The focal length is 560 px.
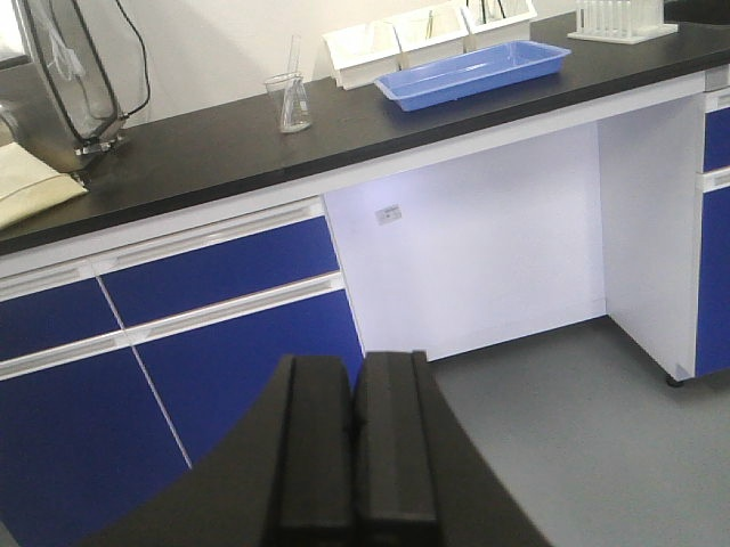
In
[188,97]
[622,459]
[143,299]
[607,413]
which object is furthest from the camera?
[188,97]

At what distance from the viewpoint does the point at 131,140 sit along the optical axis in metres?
1.36

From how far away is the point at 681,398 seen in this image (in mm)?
1269

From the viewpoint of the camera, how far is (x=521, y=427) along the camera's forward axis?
4.240 feet

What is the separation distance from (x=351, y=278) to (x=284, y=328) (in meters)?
0.40

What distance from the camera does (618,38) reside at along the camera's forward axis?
1094 millimetres

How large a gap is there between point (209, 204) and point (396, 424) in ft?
2.79

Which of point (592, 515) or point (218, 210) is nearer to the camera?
point (218, 210)

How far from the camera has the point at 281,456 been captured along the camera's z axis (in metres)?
0.08

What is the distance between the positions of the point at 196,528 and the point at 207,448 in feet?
3.71

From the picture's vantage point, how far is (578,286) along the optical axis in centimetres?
148.7

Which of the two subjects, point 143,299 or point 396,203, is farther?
point 396,203

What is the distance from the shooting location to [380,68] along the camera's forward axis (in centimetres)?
129.6

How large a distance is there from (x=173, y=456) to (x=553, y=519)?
29.11 inches

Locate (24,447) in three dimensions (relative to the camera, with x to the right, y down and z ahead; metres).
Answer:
(-0.609, 0.362, 1.056)

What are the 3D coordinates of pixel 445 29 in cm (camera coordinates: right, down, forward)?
(22.2, -53.5, 134.8)

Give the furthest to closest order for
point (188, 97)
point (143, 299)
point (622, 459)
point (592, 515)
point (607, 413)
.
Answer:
point (188, 97)
point (607, 413)
point (622, 459)
point (592, 515)
point (143, 299)

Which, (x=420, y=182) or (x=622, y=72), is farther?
(x=420, y=182)

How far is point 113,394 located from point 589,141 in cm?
115.3

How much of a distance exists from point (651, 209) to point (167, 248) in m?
0.96

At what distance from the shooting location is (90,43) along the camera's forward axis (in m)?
1.33

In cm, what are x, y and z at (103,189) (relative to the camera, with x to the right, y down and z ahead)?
(-44.4, -11.2, 100.9)

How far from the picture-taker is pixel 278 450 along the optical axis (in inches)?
3.23
